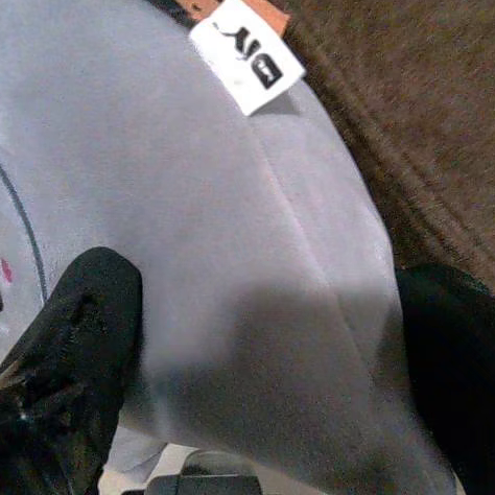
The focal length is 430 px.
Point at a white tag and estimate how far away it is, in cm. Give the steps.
Location: (235, 41)
Endpoints: (212, 13), (277, 95)
Apparent size = √((277 − 212)² + (95 − 13)²) = 105 px
Actual size ≈ 2.1 cm
Distance = focal length × actual size ÷ apparent size = 430 × 2.1 ÷ 105 = 8.6 cm
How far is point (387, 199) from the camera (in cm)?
11.4
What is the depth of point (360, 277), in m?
0.080
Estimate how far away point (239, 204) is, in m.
0.082
